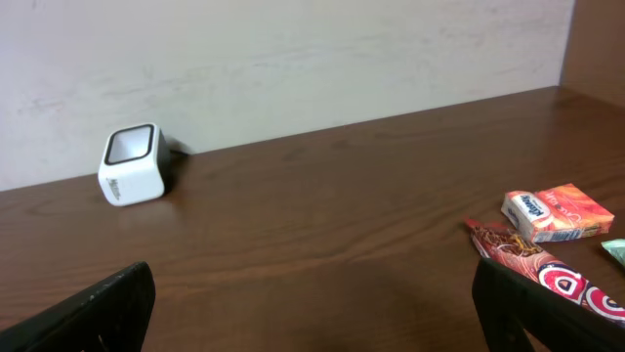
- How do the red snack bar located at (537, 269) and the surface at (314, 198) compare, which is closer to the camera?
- the red snack bar located at (537, 269)
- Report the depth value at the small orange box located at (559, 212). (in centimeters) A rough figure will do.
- about 30 centimeters
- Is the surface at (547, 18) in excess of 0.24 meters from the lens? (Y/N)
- Y
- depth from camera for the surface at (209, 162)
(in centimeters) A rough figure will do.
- about 57 centimeters
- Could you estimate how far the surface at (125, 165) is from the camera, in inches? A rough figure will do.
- about 18 inches
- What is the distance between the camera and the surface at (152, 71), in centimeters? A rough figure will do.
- about 53 centimeters
